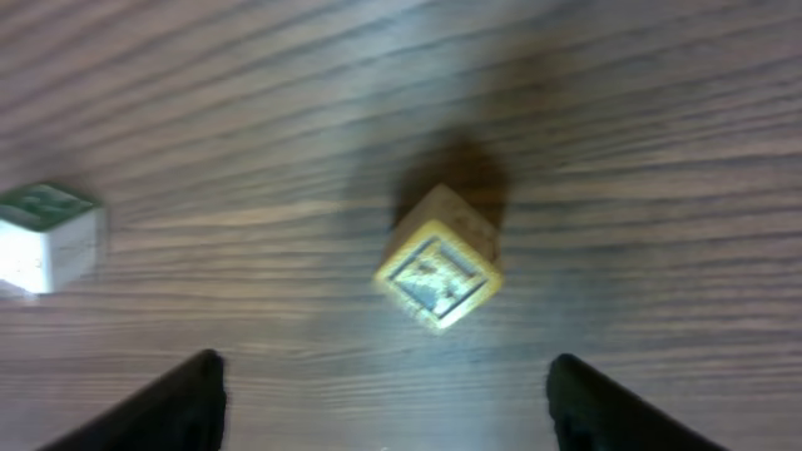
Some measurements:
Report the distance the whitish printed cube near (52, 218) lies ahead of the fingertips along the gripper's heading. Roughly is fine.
~3 inches
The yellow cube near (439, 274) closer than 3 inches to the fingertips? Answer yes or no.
yes
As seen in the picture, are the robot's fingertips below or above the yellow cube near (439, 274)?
below
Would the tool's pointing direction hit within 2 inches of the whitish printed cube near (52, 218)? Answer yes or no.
no
